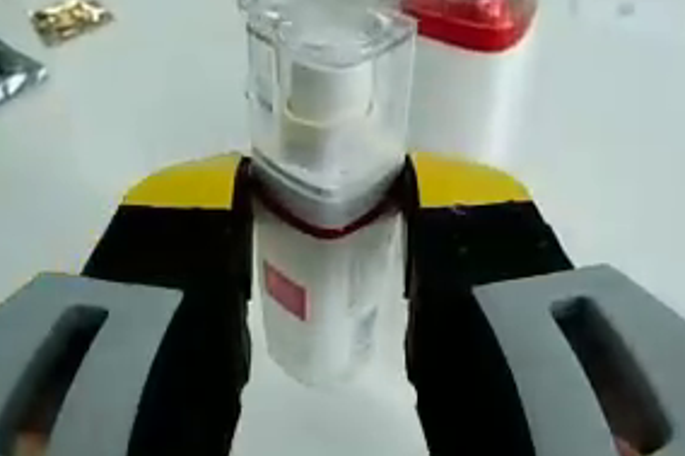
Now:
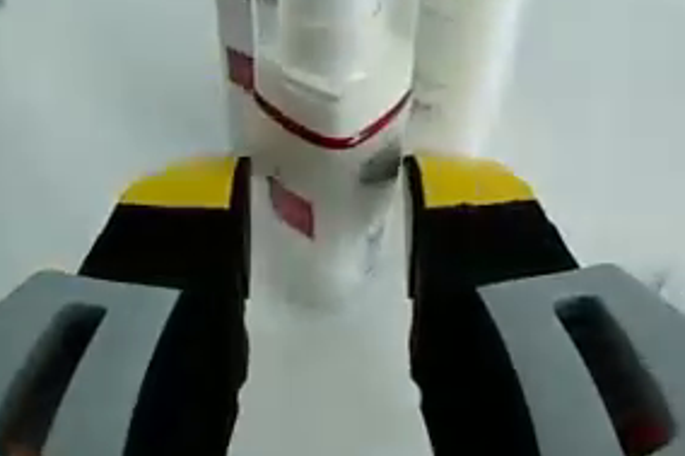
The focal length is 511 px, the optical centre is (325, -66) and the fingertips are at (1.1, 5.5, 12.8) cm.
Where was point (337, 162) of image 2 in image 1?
[329, 248]
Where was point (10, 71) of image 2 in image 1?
[65, 147]
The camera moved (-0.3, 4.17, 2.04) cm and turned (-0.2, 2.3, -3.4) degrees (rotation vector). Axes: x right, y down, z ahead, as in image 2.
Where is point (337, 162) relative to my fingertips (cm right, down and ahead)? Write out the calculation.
Match in image 1: (329, 248)
Lens distortion: too large to triangulate
Depth: about 9.5 cm
Right of the camera: about 0.2 cm
Down from the camera: about 4.6 cm
From the fingertips = (right, down, depth) - fingertips = (0.2, 4.6, 9.5) - (1.1, 5.5, 12.8) = (-0.9, -0.9, -3.3) cm
Is that point where the fingertips would close? maybe
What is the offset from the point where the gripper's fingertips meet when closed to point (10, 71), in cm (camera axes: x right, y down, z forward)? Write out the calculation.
Match in image 1: (65, 147)
Lens distortion: too large to triangulate
Depth: about 21.8 cm
Right of the camera: about -16.0 cm
Down from the camera: about 7.0 cm
From the fingertips = (right, down, depth) - fingertips = (-16.0, 7.0, 21.8) - (1.1, 5.5, 12.8) = (-17.1, 1.5, 9.0) cm
Is that point where the fingertips would close? no
